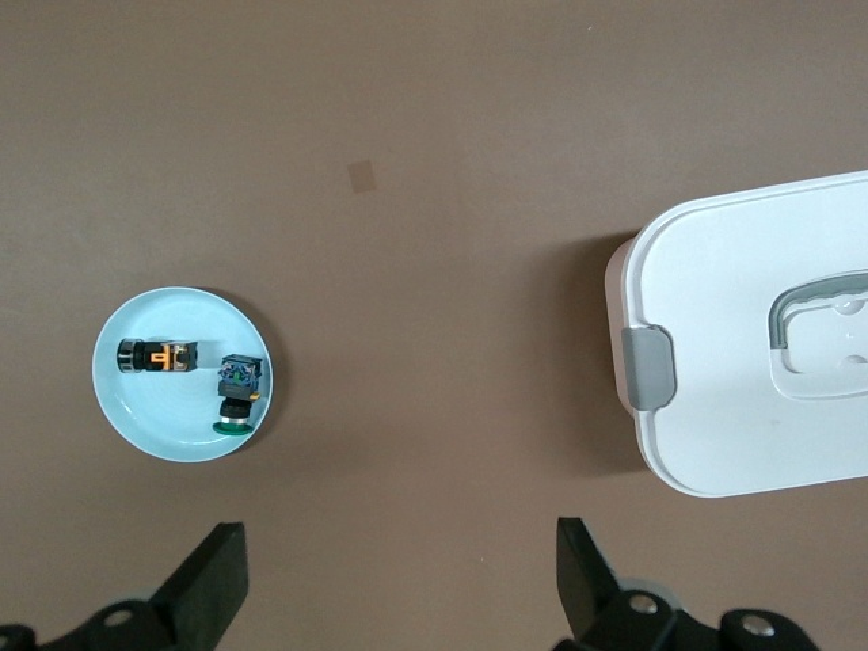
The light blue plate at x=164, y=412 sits 562 millimeters from the camera.
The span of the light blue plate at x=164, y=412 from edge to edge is 182 millimeters.
